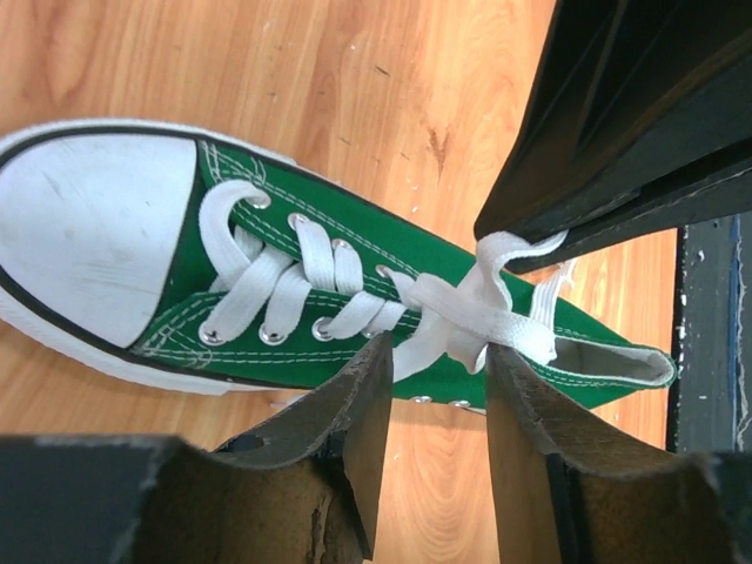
Query: Relative to the white toe cap at (87, 200), is steering to the right a move away from or toward it?
Result: away from
Query: To bring the sneaker within the gripper's grasp, should the gripper travel toward the camera image's right side?
Result: no
